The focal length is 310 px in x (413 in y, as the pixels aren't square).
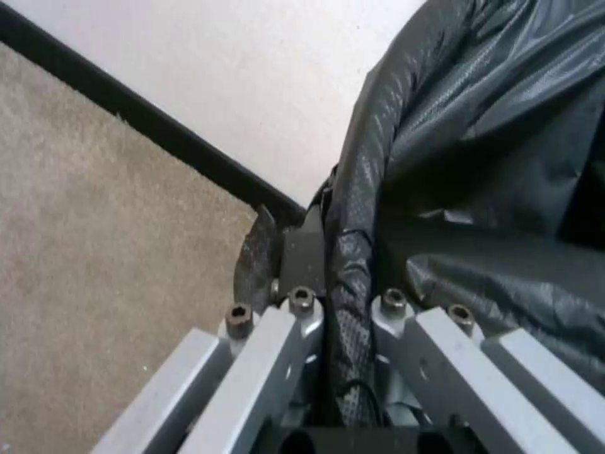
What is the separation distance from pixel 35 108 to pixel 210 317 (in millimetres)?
369

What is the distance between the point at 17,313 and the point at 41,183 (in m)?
0.151

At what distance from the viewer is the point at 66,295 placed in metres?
0.376

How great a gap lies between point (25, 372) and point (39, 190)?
19.5 centimetres

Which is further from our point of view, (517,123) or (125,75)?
(125,75)

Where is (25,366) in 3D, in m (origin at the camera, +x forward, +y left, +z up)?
(0.325, 0.295, -0.110)

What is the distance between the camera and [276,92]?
1.633 ft

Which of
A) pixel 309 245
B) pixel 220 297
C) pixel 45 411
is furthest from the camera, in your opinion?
pixel 220 297

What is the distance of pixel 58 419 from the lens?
31.6cm

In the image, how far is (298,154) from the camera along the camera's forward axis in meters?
0.548

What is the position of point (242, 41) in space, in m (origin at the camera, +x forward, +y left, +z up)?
(0.468, 0.091, 0.215)

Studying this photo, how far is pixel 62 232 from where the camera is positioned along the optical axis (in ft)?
1.340

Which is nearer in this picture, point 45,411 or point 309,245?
point 309,245

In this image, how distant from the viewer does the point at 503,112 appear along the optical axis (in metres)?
0.170

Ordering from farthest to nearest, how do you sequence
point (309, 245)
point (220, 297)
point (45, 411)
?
point (220, 297)
point (45, 411)
point (309, 245)

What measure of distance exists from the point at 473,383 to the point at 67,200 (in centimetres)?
52.2

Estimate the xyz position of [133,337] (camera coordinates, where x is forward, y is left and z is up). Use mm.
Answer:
(389, 214, -103)

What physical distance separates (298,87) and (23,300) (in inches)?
16.29

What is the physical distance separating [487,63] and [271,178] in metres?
0.451

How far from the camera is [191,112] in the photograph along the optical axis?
54.1cm

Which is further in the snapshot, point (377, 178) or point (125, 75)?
point (125, 75)

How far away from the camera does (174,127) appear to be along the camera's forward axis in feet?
1.807

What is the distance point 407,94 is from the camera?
0.436ft
